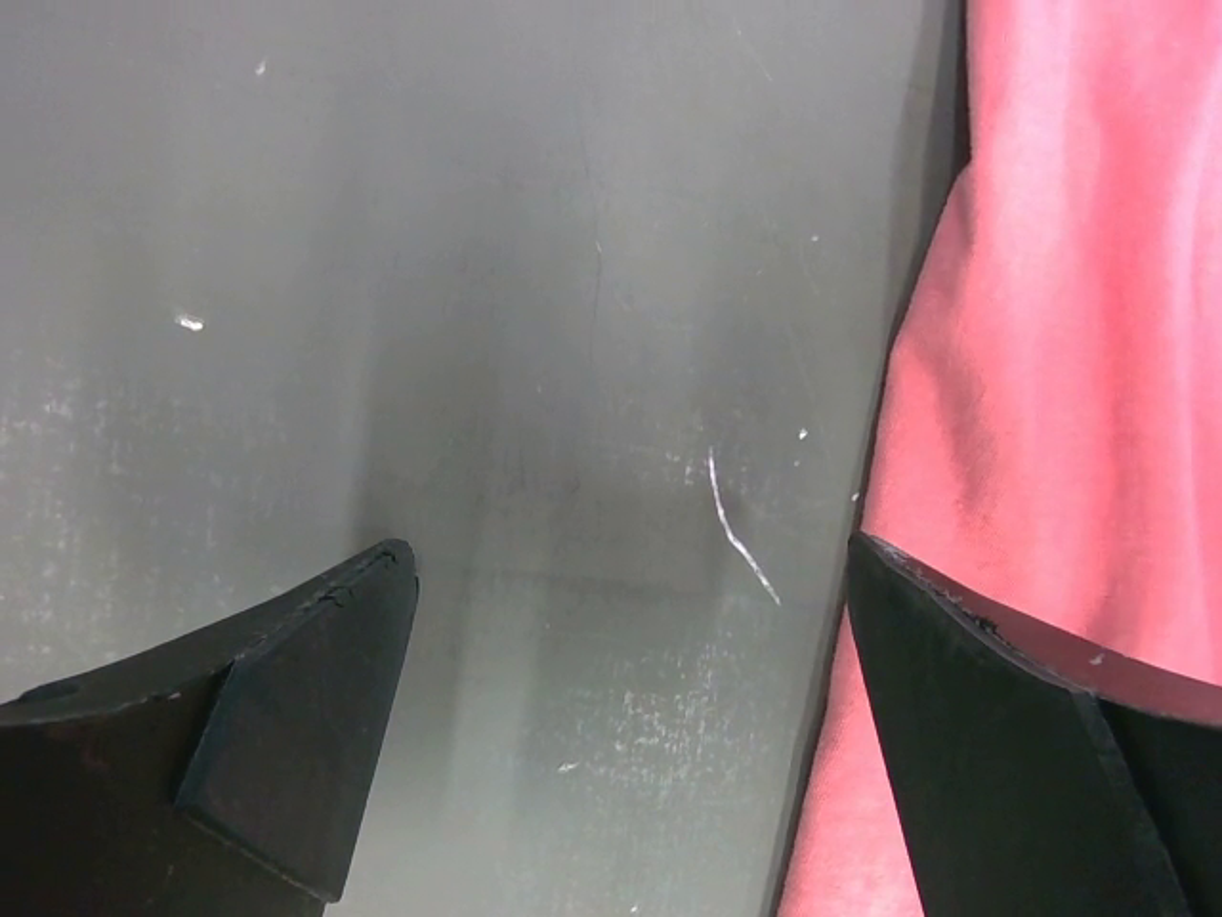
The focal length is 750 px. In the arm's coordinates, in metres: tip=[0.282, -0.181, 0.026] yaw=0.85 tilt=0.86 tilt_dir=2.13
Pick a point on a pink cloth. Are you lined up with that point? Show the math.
Pink cloth: pixel (1051, 453)
Spot straight below the gripper: (605, 544)
Offset right in the picture ≈ 0.110 m
Offset up in the picture ≈ 0.018 m
Picture right, in the arm's axes = (cos(yaw), sin(yaw)) = (cos(0.85), sin(0.85)) = (0.660, 0.751)
Picture up, in the arm's axes = (-sin(yaw), cos(yaw)) = (-0.751, 0.660)
Move = offset right · picture right + offset up · picture up = 0.110 · (0.660, 0.751) + 0.018 · (-0.751, 0.660) = (0.059, 0.094) m
Target = tip + move = (0.282, -0.181) + (0.059, 0.094) = (0.341, -0.087) m
Length of the move = √(0.059² + 0.094²) = 0.111 m
Lined up (within 0.02 m)? 0.111 ≥ 0.02, so no
